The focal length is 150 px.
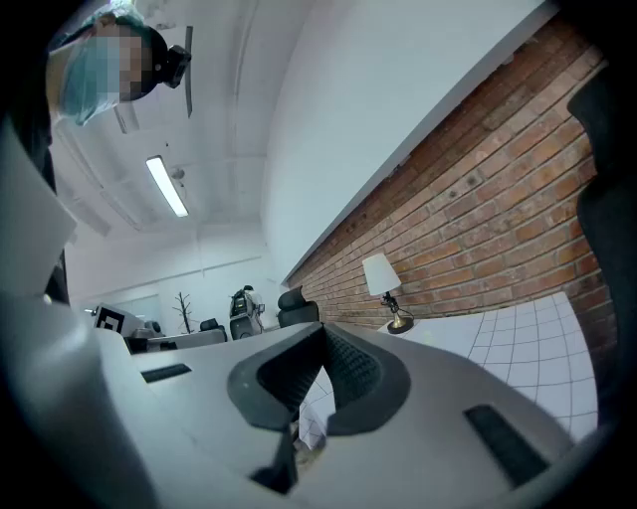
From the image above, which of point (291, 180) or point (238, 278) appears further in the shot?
point (238, 278)

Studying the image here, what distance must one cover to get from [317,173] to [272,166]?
1279 millimetres

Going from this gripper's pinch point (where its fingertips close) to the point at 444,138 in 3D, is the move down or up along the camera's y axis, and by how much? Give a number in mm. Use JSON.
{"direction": "up", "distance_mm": 473}

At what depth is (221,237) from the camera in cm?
294.5

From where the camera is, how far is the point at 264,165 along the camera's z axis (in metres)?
2.185

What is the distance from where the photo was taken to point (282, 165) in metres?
1.487

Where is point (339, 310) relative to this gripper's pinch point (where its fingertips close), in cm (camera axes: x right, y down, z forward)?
(17.6, 51.1, 126.6)

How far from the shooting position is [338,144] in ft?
2.272

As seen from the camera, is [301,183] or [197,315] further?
[197,315]

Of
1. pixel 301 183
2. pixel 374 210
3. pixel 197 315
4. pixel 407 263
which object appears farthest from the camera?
pixel 197 315

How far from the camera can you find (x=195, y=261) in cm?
255.4

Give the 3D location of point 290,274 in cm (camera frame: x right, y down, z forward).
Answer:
(-51.3, 37.3, 236.0)

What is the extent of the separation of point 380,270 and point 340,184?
1.612ft

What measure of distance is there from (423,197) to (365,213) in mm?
350

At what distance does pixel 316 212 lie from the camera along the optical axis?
106.3 centimetres

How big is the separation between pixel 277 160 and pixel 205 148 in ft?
3.546

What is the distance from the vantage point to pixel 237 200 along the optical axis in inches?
105.18

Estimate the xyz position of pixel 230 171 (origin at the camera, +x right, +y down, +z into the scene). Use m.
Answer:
(-1.457, -1.275, 2.010)

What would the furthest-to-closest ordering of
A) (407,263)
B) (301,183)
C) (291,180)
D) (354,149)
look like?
(291,180)
(301,183)
(407,263)
(354,149)

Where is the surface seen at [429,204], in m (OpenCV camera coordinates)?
(0.437, -0.193, 0.523)

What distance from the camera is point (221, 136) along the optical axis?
1.449 meters

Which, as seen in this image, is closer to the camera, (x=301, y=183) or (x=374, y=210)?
(x=374, y=210)

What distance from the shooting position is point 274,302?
303.6 centimetres

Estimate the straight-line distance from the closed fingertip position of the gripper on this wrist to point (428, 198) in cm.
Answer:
66.1

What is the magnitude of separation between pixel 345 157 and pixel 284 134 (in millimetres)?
1053

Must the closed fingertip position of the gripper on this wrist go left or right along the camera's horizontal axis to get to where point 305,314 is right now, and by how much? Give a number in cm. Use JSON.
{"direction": "left", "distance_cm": 13.2}

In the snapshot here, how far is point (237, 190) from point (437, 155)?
2.930 metres
